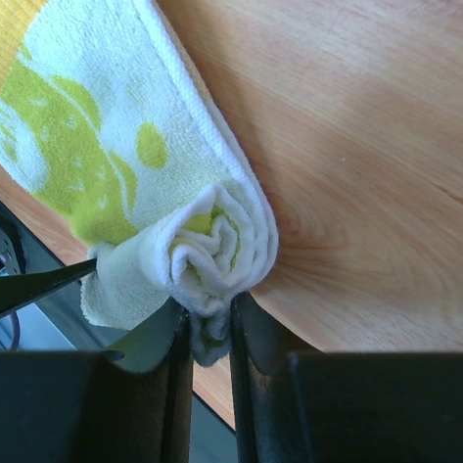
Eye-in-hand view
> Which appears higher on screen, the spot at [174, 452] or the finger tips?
The finger tips.
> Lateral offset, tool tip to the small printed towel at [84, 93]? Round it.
Left: 2 inches.
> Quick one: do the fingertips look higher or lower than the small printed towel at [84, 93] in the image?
Lower.
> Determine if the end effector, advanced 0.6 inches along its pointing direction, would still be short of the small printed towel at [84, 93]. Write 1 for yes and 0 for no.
1
